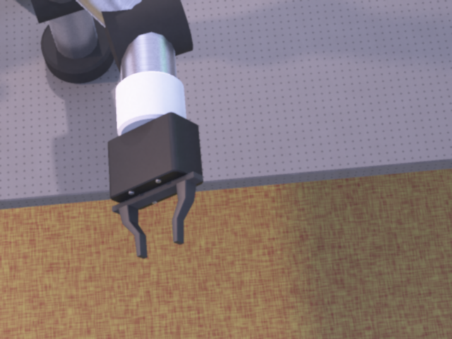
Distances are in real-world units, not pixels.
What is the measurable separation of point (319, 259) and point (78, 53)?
0.94 metres

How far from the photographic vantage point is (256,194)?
7.176 ft

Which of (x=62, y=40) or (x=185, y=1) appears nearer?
(x=62, y=40)

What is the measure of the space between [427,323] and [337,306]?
179 mm

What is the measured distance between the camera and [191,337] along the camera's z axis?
207.1 cm

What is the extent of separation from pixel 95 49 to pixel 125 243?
0.85 meters

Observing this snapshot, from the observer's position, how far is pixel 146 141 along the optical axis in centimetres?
99.0

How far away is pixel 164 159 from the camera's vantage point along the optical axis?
96.7 centimetres

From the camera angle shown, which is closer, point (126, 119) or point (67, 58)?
point (126, 119)

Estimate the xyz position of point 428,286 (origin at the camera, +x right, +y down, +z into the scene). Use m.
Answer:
(0.405, 0.234, 2.104)

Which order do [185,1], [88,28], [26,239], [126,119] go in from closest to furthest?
[126,119] < [88,28] < [185,1] < [26,239]

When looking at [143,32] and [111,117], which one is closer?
[143,32]

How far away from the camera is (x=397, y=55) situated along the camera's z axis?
1383 mm

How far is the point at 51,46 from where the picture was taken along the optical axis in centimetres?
135.6

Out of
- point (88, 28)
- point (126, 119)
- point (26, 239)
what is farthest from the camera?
point (26, 239)

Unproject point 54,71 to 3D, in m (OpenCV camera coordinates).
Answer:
(-0.223, -0.127, 1.361)

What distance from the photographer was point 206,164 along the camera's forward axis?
1.33 metres

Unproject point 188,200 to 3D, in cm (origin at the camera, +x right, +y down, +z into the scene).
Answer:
(-3.5, 2.8, 96.1)

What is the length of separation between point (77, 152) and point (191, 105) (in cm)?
15.9

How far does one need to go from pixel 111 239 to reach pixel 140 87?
1180mm

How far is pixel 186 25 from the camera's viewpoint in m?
1.04

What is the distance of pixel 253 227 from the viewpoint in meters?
2.16

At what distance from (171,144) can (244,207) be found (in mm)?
1215
